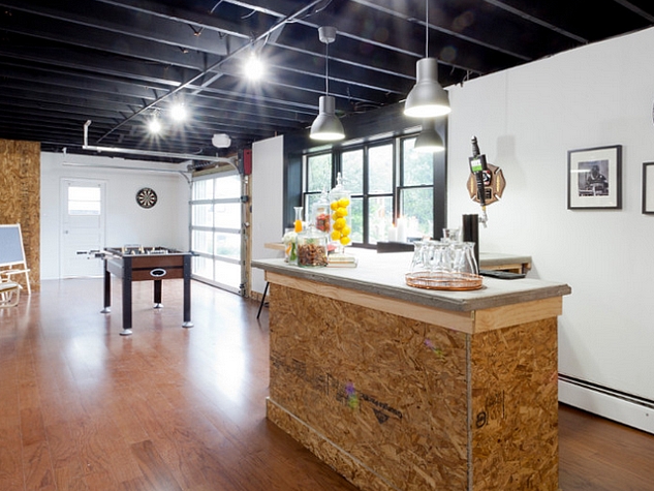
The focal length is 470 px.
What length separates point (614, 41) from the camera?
322 cm

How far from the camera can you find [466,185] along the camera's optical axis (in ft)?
14.0

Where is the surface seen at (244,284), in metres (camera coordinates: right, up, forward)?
(-1.39, -0.65, 7.78)

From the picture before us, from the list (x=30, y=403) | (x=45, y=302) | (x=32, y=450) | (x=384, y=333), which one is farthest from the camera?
(x=45, y=302)

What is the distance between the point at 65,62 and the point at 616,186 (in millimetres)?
4243

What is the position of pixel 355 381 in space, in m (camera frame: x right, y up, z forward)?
(0.14, -0.66, 2.31)

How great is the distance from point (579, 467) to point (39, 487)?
9.03 ft

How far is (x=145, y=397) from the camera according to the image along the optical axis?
10.9 feet

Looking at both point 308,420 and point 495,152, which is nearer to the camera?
point 308,420

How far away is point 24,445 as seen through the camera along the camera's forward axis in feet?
8.41

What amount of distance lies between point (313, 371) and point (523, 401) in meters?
1.09

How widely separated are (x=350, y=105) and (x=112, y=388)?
4.01 m

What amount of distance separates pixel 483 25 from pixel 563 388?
2687 millimetres

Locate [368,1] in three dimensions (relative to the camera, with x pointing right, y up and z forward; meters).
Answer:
(0.25, 1.50, 2.90)

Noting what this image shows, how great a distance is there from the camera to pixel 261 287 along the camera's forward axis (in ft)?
24.4

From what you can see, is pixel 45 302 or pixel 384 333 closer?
pixel 384 333

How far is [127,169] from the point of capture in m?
10.0

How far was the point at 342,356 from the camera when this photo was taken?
2393mm

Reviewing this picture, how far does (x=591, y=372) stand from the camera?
346 centimetres

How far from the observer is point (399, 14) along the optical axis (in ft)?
9.97

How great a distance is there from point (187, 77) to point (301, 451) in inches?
138

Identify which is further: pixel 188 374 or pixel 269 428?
pixel 188 374

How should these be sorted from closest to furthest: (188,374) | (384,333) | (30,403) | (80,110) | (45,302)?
(384,333) < (30,403) < (188,374) < (80,110) < (45,302)
